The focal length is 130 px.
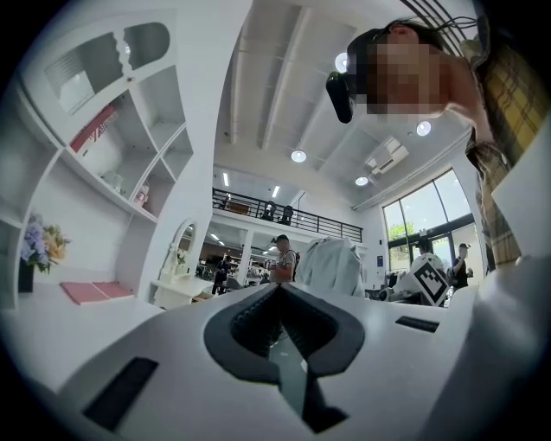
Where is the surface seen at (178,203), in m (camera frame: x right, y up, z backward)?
(-1.061, 0.185, -1.230)

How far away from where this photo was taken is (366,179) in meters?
4.584

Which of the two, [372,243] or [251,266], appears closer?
[251,266]

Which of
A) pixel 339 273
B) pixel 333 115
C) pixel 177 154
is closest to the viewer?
pixel 339 273

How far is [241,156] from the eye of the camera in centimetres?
526.0

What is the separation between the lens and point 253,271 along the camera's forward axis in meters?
4.276

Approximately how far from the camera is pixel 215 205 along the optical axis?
4.679 metres

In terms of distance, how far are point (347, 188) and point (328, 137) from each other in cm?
311.2

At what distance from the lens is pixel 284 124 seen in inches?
167.46

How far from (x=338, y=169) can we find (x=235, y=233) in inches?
213.17

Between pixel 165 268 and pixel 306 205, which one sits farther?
pixel 306 205

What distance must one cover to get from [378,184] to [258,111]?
19.288ft

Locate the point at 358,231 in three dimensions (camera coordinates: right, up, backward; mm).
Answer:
(4110, -539, -5812)

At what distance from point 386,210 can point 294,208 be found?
14.423 feet

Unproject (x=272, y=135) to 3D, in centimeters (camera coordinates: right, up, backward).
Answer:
(-14.1, 350.4, -478.1)

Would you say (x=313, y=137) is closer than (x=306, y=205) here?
Yes

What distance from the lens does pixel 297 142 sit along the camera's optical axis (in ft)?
16.032

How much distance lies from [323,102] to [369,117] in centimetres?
164.1

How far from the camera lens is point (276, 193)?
5910 mm

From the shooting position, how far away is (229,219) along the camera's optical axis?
441.8 centimetres

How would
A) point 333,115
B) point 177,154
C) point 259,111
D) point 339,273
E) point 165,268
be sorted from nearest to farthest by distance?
point 339,273
point 177,154
point 165,268
point 333,115
point 259,111

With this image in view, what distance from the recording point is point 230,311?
2.64 inches

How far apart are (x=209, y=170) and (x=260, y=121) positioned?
3863 millimetres
